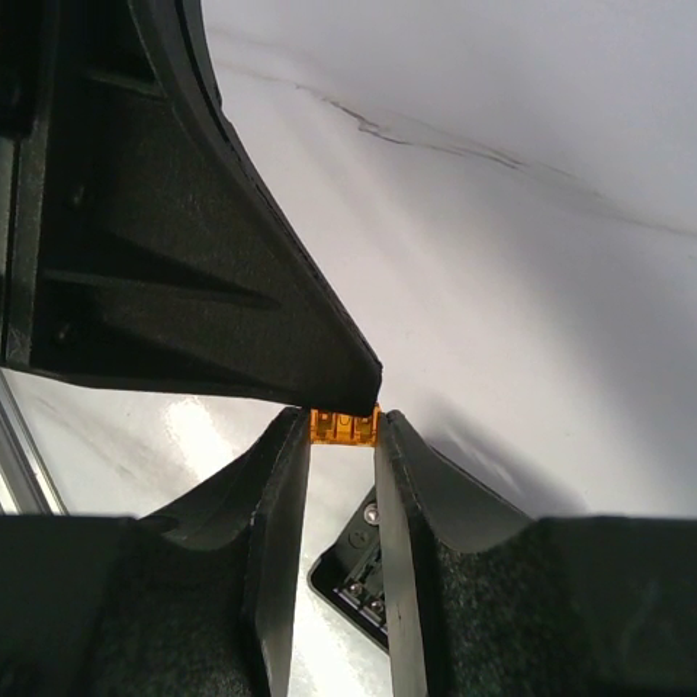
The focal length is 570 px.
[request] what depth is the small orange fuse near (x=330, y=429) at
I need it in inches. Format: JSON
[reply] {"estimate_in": 6}
